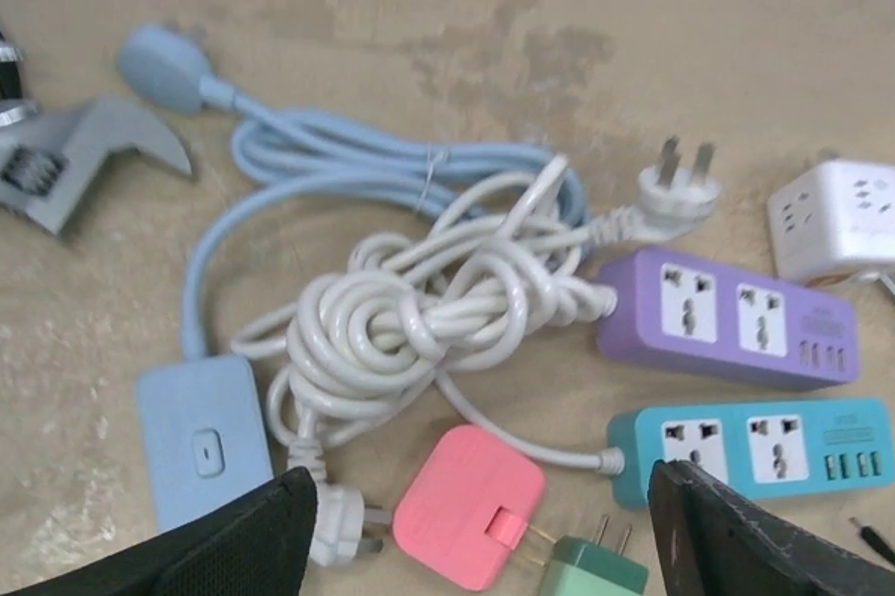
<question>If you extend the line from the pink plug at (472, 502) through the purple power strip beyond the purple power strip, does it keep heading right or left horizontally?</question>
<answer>Right.</answer>
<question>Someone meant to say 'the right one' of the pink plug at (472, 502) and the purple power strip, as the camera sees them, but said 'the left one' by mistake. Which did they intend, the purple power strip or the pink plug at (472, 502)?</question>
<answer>The purple power strip.</answer>
